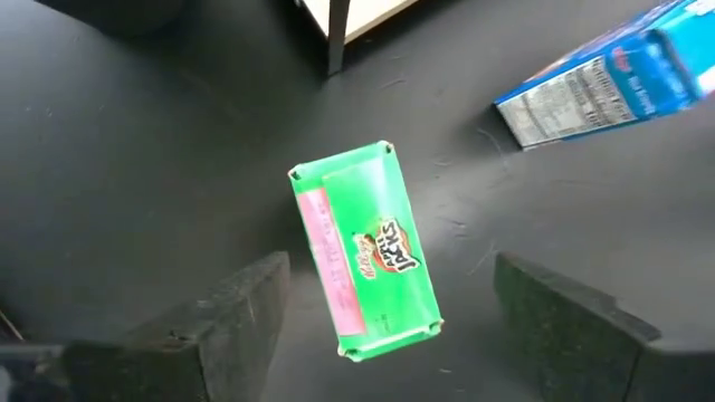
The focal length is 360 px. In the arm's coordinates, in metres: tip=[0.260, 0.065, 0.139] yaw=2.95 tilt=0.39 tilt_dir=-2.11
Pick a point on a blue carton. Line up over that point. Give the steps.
Blue carton: pixel (637, 76)
Where the gripper would land: (379, 257)
Error right in the image ≈ 0.117 m
Error up in the image ≈ 0.076 m
Image right, in the arm's axes = (cos(yaw), sin(yaw)) = (cos(2.95), sin(2.95)) = (-0.982, 0.190)
Image up, in the arm's axes = (-sin(yaw), cos(yaw)) = (-0.190, -0.982)
Move = error right × image right + error up × image up = 0.117 × (-0.982, 0.190) + 0.076 × (-0.190, -0.982) = (-0.129, -0.052) m
Target = tip + move = (0.260, 0.065) + (-0.129, -0.052) = (0.131, 0.013) m
Distance to move = √((-0.129)² + (-0.052)²) = 0.139 m
Lined up before moving (within 0.02 m)? 0.139 ≥ 0.02, so no
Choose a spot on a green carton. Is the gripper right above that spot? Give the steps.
Green carton: pixel (349, 185)
Where the gripper would land: (379, 257)
Error right in the image ≈ -0.010 m
Error up in the image ≈ 0.027 m
Image right, in the arm's axes = (cos(yaw), sin(yaw)) = (cos(2.95), sin(2.95)) = (-0.982, 0.190)
Image up, in the arm's axes = (-sin(yaw), cos(yaw)) = (-0.190, -0.982)
Move = error right × image right + error up × image up = -0.010 × (-0.982, 0.190) + 0.027 × (-0.190, -0.982) = (0.005, -0.028) m
Target = tip + move = (0.260, 0.065) + (0.005, -0.028) = (0.265, 0.037) m
Distance to move = √(0.005² + (-0.028)²) = 0.028 m
Lined up (within 0.02 m)? 0.028 ≥ 0.02, so no
